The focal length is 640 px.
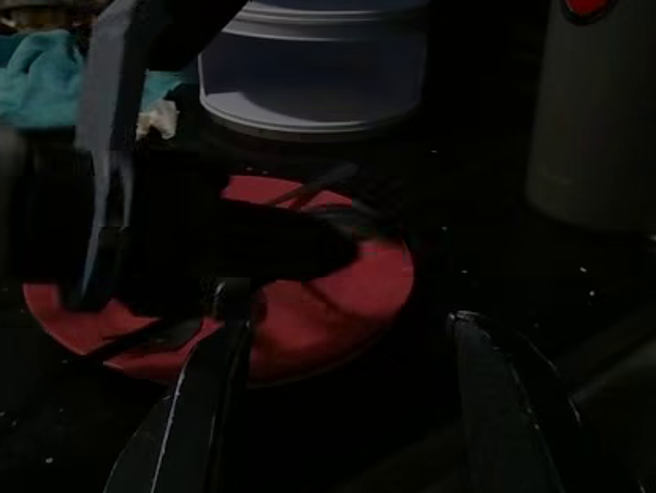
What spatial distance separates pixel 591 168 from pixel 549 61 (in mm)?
78

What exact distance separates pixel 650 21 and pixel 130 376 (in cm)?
34.7

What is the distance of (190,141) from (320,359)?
0.346 meters

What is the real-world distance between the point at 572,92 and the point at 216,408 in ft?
1.315

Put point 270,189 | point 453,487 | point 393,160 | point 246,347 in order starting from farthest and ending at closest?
1. point 393,160
2. point 270,189
3. point 453,487
4. point 246,347

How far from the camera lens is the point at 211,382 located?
86 mm

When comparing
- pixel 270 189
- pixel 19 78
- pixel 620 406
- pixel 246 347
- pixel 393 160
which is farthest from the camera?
pixel 19 78

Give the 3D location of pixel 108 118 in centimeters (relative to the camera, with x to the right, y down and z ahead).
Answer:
(-7.6, -4.5, 21.8)

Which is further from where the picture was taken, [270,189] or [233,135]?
[233,135]

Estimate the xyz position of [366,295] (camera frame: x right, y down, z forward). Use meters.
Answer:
(0.020, 0.026, 0.342)

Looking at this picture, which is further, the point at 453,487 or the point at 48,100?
the point at 48,100

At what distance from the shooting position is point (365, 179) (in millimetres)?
520

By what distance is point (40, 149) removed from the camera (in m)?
0.211

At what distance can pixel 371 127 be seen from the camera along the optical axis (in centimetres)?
59.7

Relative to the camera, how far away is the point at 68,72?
0.670m

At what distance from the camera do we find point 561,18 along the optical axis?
0.412 meters

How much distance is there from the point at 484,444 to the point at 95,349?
0.243m

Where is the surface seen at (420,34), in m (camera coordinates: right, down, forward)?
(0.085, -0.196, 0.591)

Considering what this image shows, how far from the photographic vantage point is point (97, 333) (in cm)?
30.8

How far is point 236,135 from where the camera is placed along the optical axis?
601 millimetres

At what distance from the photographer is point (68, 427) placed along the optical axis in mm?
260

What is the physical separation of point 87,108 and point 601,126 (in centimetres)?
32.2

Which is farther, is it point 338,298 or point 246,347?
point 338,298
